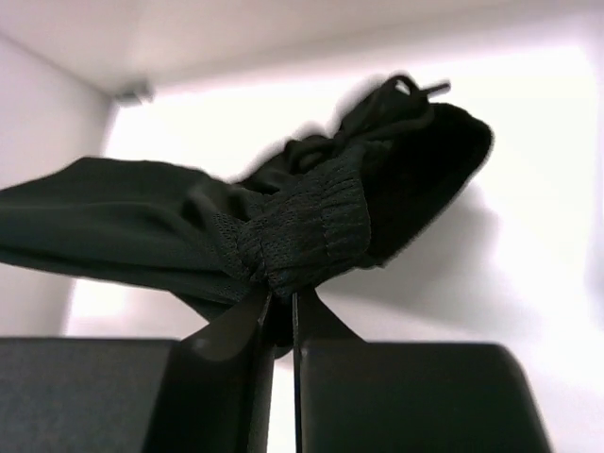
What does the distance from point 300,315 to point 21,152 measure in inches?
35.15

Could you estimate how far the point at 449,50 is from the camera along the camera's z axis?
49.4 cm

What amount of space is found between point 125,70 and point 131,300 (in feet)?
1.515

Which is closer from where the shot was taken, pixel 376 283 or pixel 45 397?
pixel 45 397

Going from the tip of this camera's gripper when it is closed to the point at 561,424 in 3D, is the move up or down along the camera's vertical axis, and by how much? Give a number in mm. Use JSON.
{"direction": "down", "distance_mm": 175}

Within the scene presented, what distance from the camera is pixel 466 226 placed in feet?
1.450

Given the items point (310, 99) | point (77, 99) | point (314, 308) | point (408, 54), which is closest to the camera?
point (314, 308)

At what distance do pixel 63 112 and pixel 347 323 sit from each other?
0.775 m

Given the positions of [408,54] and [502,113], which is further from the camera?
[408,54]

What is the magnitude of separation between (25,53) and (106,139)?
0.215 m

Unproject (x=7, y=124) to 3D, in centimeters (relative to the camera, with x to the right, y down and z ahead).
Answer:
(-58.6, -21.5, 72.5)

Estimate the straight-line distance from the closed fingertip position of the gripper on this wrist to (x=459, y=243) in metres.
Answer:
0.352

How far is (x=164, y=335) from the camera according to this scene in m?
0.643

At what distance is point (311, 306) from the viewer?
0.100m

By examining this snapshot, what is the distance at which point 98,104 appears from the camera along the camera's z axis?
87.7 centimetres

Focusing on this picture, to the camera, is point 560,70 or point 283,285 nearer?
point 283,285

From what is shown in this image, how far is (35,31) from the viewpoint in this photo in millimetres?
656

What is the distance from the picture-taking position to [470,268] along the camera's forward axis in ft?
1.415

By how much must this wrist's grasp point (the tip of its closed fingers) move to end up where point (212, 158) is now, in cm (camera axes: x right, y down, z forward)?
(-15.6, -15.1, 51.9)

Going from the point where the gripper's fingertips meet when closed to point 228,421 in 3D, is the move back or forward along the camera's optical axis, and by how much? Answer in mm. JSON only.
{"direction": "back", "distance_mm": 96}

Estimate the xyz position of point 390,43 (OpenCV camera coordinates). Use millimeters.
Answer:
(128, -274, 533)

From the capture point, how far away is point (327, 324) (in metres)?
0.087

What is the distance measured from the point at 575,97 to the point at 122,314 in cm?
78.3

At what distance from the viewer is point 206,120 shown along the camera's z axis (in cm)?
69.6

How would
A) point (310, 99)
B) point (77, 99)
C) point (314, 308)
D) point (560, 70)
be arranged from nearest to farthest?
point (314, 308)
point (560, 70)
point (310, 99)
point (77, 99)

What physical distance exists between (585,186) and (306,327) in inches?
17.28

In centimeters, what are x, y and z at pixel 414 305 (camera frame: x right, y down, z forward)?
(13.8, 9.0, 45.3)
